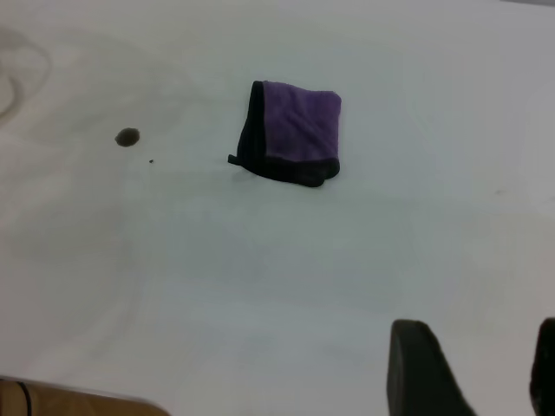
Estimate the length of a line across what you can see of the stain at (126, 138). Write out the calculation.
Real span ~ 2.6 cm
Edge pixels: (120, 145), (136, 129)
Apparent span = sqrt((136 - 120)**2 + (145 - 129)**2) = 23 px
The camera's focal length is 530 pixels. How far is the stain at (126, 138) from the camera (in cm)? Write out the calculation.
Depth = focal length * real span / apparent span = 530 * 2.6 / 23 = 59.9 cm
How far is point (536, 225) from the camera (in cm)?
54.0
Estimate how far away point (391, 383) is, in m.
0.123
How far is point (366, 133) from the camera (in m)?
0.601
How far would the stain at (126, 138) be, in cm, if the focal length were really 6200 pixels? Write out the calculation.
Depth = focal length * real span / apparent span = 6200 * 2.6 / 23 = 700.9 cm
